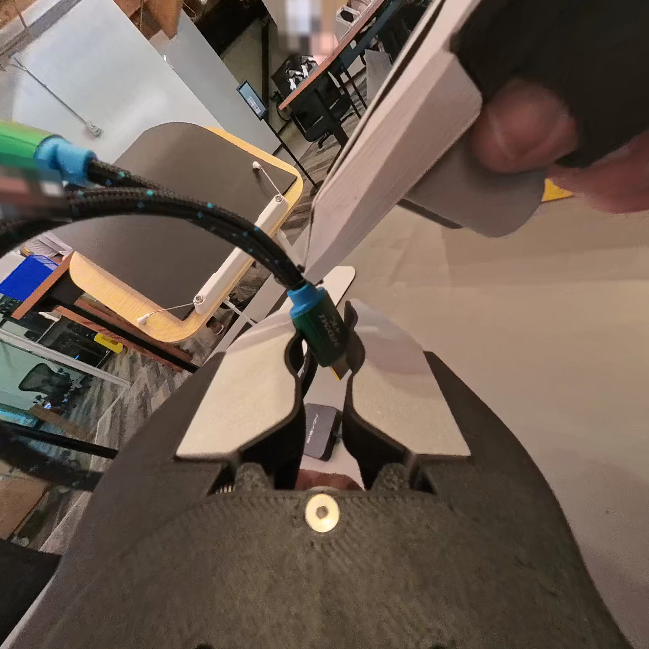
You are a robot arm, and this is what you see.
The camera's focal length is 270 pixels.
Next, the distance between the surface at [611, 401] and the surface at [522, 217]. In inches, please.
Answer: 7.8 inches
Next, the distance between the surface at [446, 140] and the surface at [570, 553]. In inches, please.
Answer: 3.4 inches
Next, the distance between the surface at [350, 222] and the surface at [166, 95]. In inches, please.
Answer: 206.7 inches
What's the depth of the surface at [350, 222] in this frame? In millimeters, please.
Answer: 78 millimeters
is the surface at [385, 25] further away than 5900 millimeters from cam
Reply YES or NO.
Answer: NO
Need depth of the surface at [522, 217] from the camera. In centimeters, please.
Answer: 8.6 centimeters
